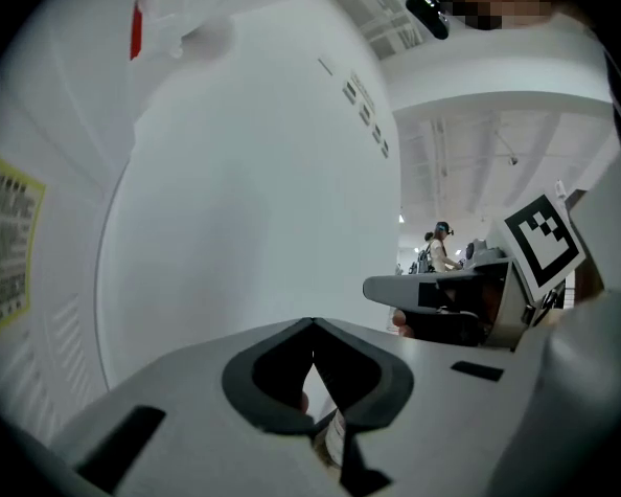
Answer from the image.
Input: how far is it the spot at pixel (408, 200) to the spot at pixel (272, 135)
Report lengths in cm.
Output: 571.7 centimetres
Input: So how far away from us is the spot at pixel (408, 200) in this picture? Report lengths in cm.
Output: 467.9 centimetres
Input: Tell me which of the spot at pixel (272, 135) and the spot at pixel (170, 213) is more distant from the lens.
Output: the spot at pixel (272, 135)
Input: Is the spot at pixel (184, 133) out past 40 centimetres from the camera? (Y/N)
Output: N
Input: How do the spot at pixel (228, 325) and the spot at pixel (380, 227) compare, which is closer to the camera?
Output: the spot at pixel (228, 325)
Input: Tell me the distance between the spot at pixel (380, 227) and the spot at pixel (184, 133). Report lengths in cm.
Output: 75.2 centimetres
